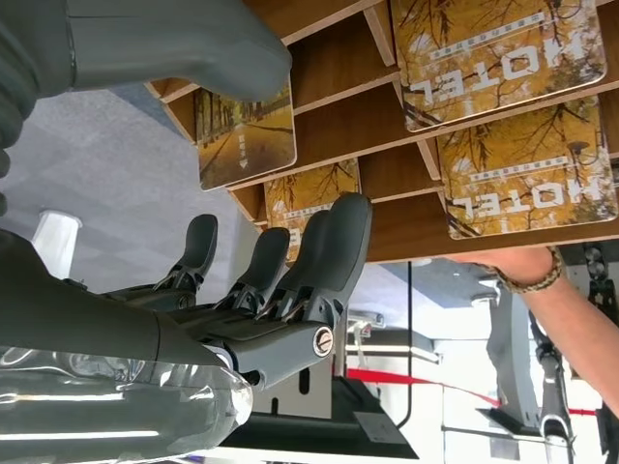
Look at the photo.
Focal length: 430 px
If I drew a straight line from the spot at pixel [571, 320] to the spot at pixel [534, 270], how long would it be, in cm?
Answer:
7.5 centimetres.
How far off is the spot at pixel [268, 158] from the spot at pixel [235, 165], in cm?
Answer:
1.7 centimetres.
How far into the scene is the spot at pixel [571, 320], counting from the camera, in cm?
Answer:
45.9 centimetres.
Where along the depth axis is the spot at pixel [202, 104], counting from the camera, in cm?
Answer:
18.4 centimetres.
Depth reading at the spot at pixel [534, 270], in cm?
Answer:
43.8 centimetres.
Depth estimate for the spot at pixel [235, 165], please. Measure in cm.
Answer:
17.3 centimetres.
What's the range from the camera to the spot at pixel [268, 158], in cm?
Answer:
16.3 centimetres.
